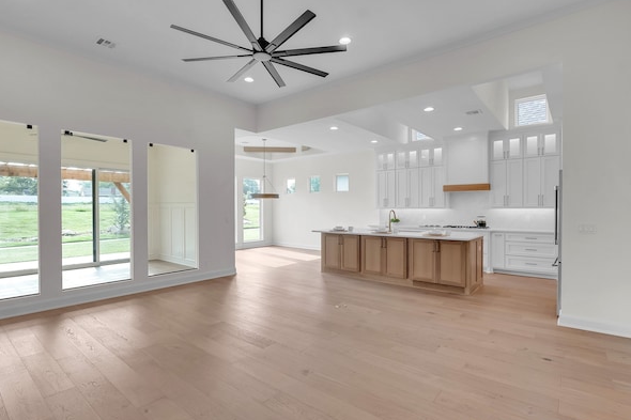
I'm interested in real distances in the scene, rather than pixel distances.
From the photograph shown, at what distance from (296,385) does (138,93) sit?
5049 mm

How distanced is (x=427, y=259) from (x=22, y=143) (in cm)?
683

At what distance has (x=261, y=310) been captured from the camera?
4113mm

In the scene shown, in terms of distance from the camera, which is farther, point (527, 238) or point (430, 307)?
point (527, 238)

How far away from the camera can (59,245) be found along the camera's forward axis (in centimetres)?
437

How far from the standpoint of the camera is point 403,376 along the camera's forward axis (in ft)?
7.96

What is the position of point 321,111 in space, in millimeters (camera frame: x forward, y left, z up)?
(5791, -114, 1776)

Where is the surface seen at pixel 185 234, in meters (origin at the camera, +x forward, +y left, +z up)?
(6.27, 2.53, -0.49)

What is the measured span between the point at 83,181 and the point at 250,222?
217 inches

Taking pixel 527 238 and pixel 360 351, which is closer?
pixel 360 351

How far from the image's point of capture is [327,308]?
4.18m

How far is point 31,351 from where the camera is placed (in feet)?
9.79

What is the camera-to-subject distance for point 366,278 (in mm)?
5902

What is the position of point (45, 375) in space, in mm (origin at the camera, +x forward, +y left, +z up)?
(2533, 2124, -1308)

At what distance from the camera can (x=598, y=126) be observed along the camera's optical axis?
130 inches

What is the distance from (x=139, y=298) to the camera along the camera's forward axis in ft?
15.6

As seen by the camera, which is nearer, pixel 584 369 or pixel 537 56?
pixel 584 369

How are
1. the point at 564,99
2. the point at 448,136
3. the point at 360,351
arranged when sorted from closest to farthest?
the point at 360,351
the point at 564,99
the point at 448,136

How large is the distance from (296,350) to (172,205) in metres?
4.67

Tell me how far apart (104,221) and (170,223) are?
1.25m

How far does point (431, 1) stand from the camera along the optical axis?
343 cm

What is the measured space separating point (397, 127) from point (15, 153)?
7485 mm

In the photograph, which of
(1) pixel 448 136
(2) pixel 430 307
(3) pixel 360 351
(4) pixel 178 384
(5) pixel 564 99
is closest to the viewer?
(4) pixel 178 384
